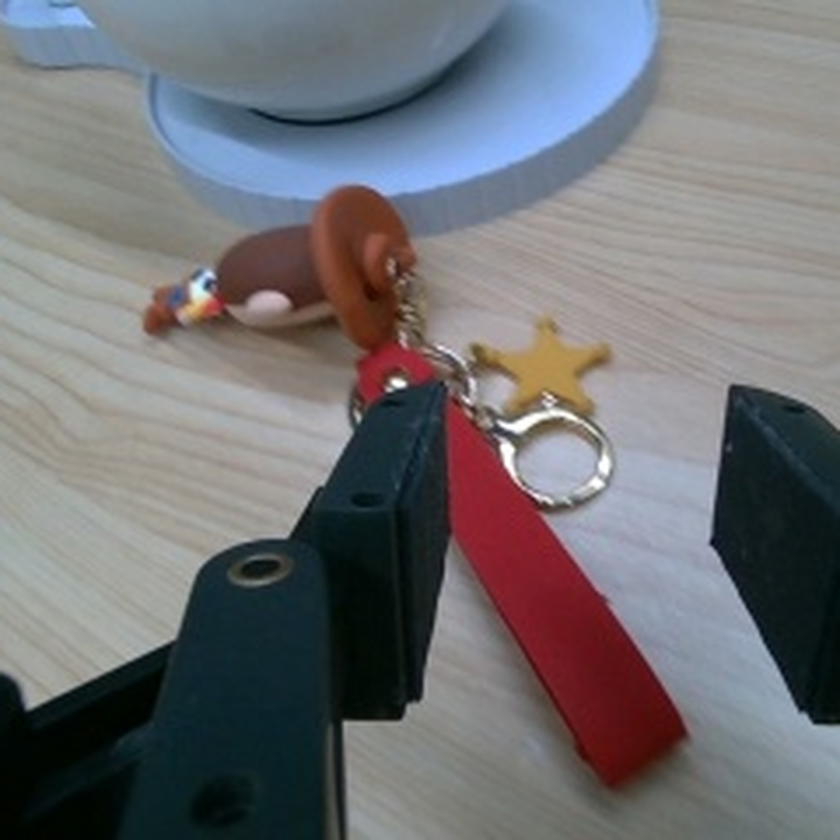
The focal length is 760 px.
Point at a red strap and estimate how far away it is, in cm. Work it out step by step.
Position in the image: (603, 691)
Edges: (505, 614), (575, 568)
Apparent size = √((575 − 505)² + (614 − 568)²) = 84 px
Real size ≈ 1.5 cm
Distance = focal length × real size / apparent size = 760 × 1.5 / 84 = 13.6 cm
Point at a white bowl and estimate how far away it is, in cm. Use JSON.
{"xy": [299, 61], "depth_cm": 18.5}
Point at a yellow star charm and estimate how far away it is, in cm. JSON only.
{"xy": [547, 369], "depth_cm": 17.9}
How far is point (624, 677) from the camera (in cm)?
12.9
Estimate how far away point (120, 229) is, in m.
0.227
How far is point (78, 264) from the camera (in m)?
0.220
